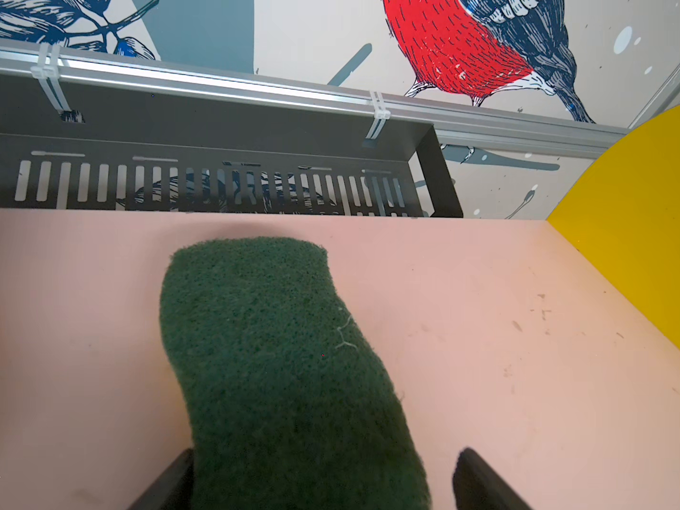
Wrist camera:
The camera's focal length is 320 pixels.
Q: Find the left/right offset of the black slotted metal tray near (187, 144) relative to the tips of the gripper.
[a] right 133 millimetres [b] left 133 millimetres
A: [b] left 133 millimetres
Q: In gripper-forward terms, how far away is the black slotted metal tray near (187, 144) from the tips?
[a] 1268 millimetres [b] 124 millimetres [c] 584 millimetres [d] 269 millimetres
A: [d] 269 millimetres
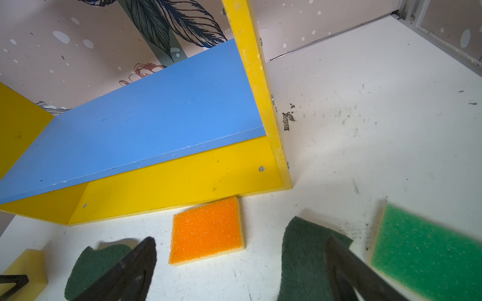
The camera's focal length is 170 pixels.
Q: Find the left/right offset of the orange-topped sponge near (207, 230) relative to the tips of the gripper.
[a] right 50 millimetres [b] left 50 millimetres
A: [b] left 50 millimetres
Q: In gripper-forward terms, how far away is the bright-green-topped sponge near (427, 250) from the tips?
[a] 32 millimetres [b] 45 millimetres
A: [b] 45 millimetres
